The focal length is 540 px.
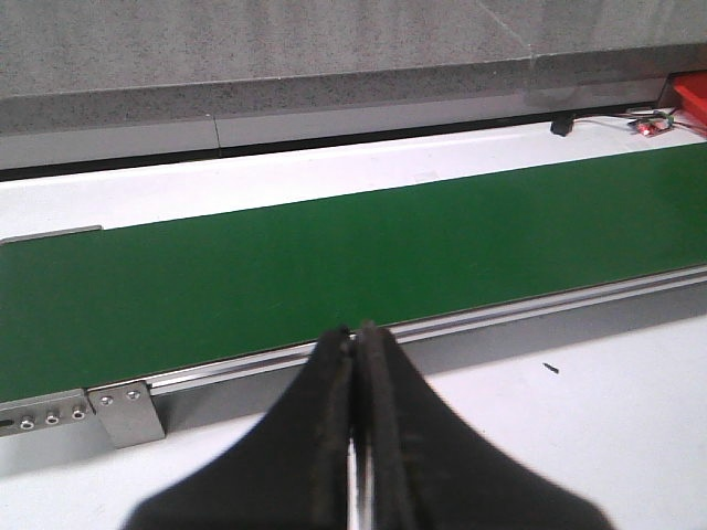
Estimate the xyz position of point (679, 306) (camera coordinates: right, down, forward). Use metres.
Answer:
(0.285, 0.058, 0.478)

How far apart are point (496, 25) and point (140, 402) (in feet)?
2.02

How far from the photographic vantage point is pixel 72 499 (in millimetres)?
346

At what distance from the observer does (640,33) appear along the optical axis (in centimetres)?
70.3

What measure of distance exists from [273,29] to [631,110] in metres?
0.49

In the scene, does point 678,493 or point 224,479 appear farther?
point 678,493

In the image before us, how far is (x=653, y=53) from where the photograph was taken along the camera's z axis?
0.67m

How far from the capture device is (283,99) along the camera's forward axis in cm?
59.5

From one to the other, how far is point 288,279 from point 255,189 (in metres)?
0.22

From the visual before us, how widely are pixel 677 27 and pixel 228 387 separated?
0.73 metres

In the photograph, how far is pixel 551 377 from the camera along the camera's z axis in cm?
42.5

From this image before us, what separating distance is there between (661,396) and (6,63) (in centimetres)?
69.3

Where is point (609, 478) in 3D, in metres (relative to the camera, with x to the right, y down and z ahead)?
(0.171, 0.160, 0.366)

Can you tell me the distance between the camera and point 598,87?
698 millimetres

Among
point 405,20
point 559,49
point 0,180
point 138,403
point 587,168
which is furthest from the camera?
point 405,20

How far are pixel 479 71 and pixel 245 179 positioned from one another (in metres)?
0.30

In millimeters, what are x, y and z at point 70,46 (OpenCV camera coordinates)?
(-317, -216, 610)

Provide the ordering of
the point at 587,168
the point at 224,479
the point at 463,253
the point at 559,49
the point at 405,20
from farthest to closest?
the point at 405,20, the point at 559,49, the point at 587,168, the point at 463,253, the point at 224,479

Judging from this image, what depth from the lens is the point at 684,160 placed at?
1.720 feet

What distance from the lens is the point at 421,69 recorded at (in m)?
0.61

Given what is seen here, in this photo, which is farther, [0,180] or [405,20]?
[405,20]

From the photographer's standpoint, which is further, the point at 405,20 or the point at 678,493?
the point at 405,20

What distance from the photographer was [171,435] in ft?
1.25
